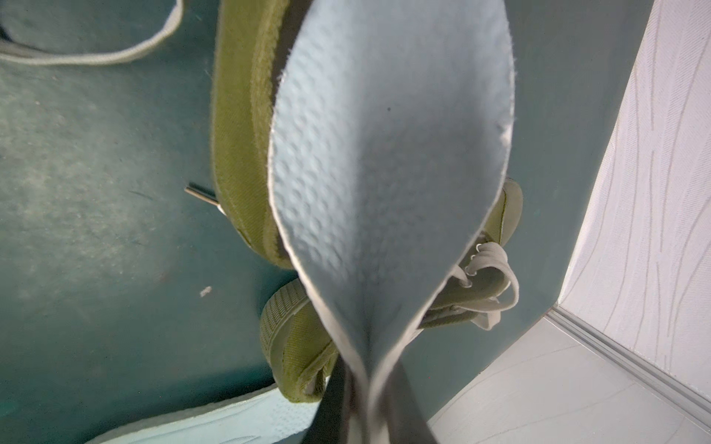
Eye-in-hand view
What's the camera depth reading for the spot at column 202, row 129 in centimetres? Leave out the unit.

13.3

depth of the spot at column 547, row 151
Use centimetres. Leave out the unit.

32.5

Measure the spot at column 202, row 129 to the spot at column 547, row 151, straight line. Use centimetres. Leave out the unit.

38.4

Less than 30 cm from the camera: is that where the spot at column 206, row 306 is? (yes/no)

yes

Which is closer to the camera if you compare the spot at column 161, row 275 and the spot at column 609, row 63?

spot at column 161, row 275

